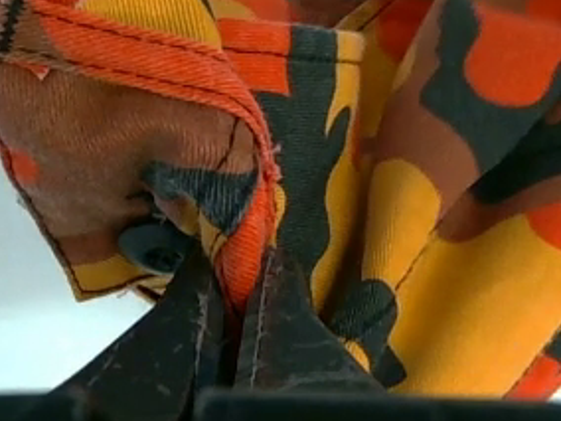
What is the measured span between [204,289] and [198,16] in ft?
0.152

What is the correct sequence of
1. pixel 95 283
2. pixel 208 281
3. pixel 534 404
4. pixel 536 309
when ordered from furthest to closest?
pixel 536 309 → pixel 95 283 → pixel 208 281 → pixel 534 404

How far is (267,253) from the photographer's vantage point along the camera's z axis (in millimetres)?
135

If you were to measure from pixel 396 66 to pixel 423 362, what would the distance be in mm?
110

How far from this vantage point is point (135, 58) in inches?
4.89

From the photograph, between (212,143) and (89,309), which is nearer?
(212,143)

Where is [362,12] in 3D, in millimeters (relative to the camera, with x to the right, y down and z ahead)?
(32, -78, 303)

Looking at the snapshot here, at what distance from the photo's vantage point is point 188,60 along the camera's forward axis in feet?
0.413

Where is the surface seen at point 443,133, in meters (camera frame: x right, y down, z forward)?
(0.055, -0.026, 0.263)

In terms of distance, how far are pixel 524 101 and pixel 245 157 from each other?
0.171 metres

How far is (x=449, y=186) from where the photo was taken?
0.264 metres

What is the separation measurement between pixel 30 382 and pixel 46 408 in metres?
0.306

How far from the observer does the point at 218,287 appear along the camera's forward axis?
0.395 feet

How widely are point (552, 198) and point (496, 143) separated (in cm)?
3.5

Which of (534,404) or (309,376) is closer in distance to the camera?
(534,404)

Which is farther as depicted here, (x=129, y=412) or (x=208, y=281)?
(x=208, y=281)

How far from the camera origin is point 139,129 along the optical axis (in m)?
0.129

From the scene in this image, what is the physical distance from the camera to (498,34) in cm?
27.2

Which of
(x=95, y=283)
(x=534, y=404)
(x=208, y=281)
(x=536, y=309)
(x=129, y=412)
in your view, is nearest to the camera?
(x=534, y=404)

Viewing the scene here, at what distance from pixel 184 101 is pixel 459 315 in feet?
0.600

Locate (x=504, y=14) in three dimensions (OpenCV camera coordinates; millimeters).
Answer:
(80, -70, 276)

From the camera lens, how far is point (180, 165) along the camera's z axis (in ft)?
0.433

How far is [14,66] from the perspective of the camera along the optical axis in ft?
0.397
